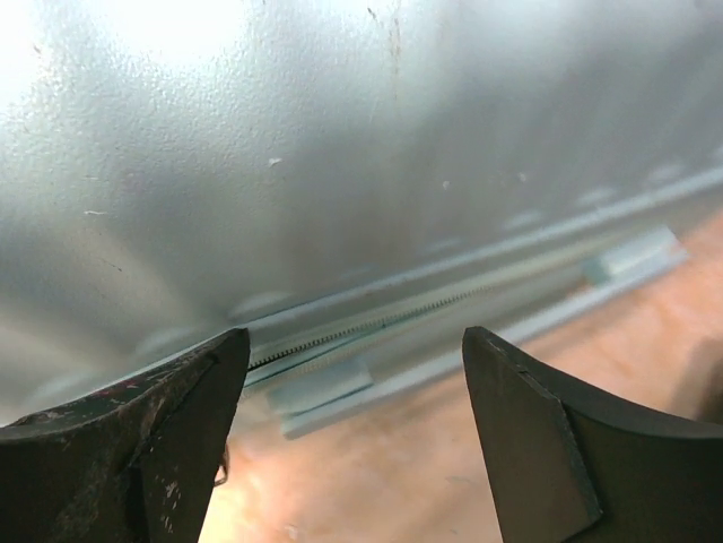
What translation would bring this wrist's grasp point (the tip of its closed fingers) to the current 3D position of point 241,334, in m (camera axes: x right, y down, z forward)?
(-0.037, 0.000, 0.001)

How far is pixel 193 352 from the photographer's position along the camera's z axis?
11.6 cm

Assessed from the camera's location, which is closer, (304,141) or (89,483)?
(89,483)

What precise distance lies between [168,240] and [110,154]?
2.8 cm

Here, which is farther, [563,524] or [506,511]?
[506,511]

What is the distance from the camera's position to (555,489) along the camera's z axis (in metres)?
0.082

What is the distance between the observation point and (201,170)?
0.101 metres

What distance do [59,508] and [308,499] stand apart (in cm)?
21.9

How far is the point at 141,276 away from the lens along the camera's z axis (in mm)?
119

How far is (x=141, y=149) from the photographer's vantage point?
0.092 m

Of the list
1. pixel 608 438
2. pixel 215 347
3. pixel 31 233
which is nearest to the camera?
pixel 608 438

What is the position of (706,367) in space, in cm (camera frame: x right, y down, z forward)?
(23.3, 6.2, 29.5)

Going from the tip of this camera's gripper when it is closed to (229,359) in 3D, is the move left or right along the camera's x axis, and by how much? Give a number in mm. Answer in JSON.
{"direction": "left", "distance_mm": 38}

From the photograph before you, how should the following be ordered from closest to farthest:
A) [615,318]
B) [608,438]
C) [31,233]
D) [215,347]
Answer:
[608,438]
[31,233]
[215,347]
[615,318]

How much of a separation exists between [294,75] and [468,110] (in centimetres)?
5.2

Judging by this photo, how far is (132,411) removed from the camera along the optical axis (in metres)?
0.080

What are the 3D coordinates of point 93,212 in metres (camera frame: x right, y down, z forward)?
(-0.060, -0.014, 0.098)

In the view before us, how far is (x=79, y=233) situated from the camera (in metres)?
0.101

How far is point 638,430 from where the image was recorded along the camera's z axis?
0.065 metres

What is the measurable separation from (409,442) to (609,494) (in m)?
0.217

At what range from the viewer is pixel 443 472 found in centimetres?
26.3

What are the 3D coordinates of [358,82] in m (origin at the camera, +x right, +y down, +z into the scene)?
(-0.001, -0.044, 0.100)

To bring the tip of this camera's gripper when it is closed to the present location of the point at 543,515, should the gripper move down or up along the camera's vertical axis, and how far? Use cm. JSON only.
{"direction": "down", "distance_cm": 2.8}

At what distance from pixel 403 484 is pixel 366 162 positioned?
209mm

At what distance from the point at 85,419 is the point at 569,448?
84 mm

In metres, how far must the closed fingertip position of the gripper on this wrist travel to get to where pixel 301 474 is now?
0.152

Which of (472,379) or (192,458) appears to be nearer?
(192,458)
